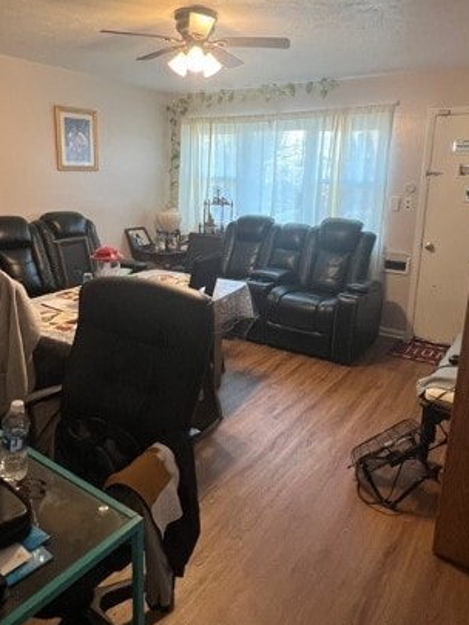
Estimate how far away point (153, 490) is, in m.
1.294
